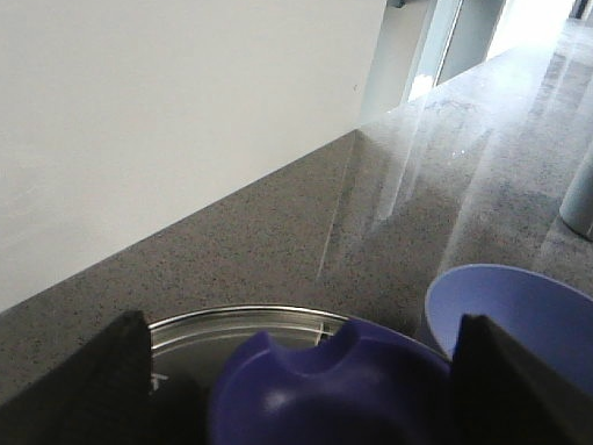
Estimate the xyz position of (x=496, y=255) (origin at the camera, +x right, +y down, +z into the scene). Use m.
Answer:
(0.197, 0.032, 0.566)

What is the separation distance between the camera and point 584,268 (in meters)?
0.573

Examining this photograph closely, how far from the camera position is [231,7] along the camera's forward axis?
443mm

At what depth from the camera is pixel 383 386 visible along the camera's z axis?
13.6 centimetres

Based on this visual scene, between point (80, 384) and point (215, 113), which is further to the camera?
point (215, 113)

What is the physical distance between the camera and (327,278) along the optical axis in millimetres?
480

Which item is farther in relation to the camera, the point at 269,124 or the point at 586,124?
the point at 586,124

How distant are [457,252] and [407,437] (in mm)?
449

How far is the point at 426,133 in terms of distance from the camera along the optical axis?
2.650ft

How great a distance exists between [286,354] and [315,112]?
540mm

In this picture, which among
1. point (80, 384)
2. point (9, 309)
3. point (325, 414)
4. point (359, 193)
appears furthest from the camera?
point (359, 193)

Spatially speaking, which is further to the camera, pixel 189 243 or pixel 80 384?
pixel 189 243

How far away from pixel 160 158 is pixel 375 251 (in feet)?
0.689

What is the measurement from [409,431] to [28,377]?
28.7 centimetres

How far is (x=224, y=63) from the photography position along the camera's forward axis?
18.38 inches

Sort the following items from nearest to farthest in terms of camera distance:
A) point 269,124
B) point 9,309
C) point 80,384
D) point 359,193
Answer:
point 80,384, point 9,309, point 269,124, point 359,193

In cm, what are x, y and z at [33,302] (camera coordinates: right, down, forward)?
(-17.6, 5.3, 39.2)

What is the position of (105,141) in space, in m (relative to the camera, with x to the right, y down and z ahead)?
(-0.130, -0.055, 0.390)

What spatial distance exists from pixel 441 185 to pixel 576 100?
0.606 metres

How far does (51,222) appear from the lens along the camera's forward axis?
0.383 metres

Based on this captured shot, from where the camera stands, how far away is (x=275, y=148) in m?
0.606

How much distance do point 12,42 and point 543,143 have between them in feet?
2.520

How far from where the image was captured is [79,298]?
0.404 m
